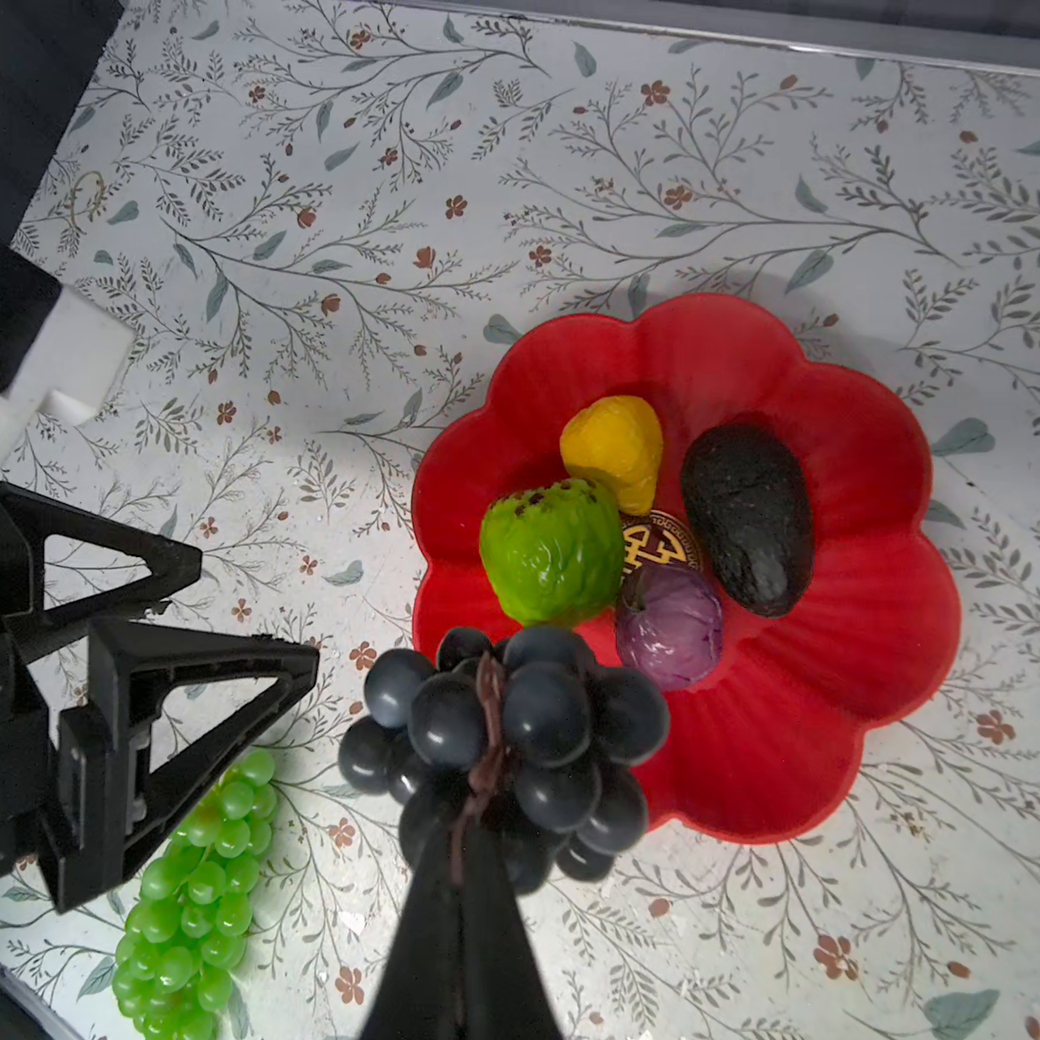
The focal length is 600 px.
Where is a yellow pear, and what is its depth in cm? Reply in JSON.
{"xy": [613, 448], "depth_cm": 30.4}
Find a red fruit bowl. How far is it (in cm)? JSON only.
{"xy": [843, 649], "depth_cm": 28.6}
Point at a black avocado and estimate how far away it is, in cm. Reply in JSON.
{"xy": [749, 518], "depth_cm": 28.1}
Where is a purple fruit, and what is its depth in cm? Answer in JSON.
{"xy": [669, 625], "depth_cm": 28.0}
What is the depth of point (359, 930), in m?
0.340
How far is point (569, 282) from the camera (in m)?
0.384
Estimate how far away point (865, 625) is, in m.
0.282
